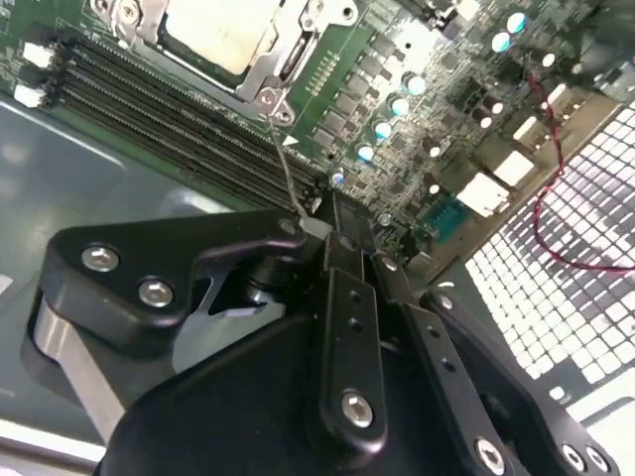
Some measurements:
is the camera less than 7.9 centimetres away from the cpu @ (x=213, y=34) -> nope
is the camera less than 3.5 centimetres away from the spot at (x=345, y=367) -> nope
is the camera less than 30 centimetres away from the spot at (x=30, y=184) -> yep
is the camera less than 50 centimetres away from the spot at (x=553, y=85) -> yep
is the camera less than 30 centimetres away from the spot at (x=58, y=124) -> yep
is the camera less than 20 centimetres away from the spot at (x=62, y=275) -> yep
